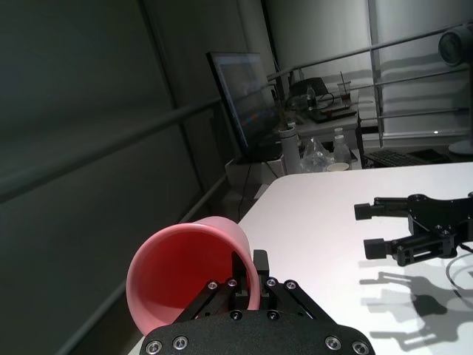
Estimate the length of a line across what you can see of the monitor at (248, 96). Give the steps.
True span: about 36.9 cm
Edge pixels: (233, 53), (262, 137)
Apparent span = sqrt((262 - 233)^2 + (137 - 53)^2) = 89 px
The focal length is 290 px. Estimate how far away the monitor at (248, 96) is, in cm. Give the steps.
Distance from the camera = focal length * true span / apparent span = 290 * 36.9 / 89 = 120.2 cm
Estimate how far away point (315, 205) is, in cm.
62.7
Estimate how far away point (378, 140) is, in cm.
310.2
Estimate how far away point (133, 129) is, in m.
0.821
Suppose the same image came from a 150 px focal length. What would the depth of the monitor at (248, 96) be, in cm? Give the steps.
Distance from the camera = focal length * true span / apparent span = 150 * 36.9 / 89 = 62.2 cm
